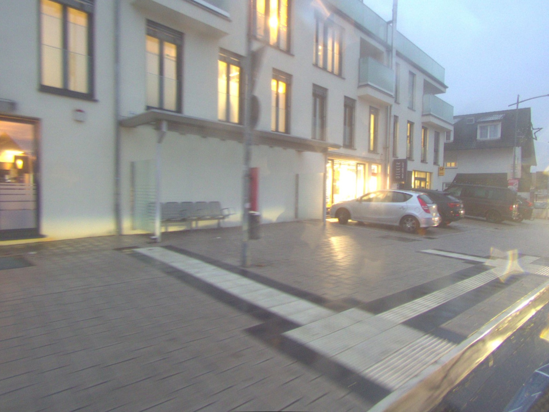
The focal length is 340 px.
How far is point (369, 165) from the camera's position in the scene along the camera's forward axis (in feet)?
60.8

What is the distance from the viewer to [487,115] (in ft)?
118

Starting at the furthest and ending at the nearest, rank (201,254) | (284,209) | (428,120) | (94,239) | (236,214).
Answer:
1. (428,120)
2. (284,209)
3. (236,214)
4. (94,239)
5. (201,254)

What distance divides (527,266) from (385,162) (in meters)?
13.4

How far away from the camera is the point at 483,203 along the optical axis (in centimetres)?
1908

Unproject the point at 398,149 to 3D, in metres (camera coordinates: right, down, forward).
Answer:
(7.70, -3.34, 21.09)

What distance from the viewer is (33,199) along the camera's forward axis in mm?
7874

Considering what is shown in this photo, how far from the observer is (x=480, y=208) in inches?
756

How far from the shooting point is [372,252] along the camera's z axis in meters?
7.82

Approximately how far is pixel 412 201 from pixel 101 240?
9938 mm

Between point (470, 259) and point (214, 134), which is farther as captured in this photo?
point (214, 134)

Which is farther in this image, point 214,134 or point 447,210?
point 447,210

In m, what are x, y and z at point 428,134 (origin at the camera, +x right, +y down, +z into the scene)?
(11.13, -4.98, 24.65)

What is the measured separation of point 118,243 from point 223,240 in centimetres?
246

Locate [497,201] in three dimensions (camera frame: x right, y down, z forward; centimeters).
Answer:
(1217, -23, 1862)

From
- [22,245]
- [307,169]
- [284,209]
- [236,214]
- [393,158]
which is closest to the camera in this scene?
[22,245]

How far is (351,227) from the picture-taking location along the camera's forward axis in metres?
12.5

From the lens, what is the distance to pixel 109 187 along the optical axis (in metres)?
8.88

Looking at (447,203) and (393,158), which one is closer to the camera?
(447,203)

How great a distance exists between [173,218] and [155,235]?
2.04 m

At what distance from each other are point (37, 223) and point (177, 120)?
3978 millimetres

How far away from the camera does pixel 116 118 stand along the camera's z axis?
881cm

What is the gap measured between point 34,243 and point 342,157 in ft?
42.3
